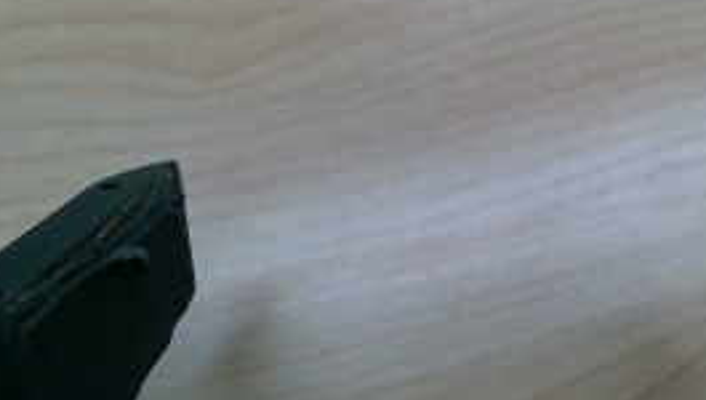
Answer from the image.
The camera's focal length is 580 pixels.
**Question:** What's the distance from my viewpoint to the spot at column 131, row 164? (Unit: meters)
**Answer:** Roughly 0.129 m.

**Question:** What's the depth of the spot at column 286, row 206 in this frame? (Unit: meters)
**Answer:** Maybe 0.122 m.

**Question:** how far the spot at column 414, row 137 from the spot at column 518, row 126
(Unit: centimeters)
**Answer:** Approximately 2.3 cm.

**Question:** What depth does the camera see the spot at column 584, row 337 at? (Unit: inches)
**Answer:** Around 4.2 in.

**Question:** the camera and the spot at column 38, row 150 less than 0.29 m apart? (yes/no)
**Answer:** yes

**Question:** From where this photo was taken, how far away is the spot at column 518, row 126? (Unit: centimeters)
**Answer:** That's 12.4 cm.

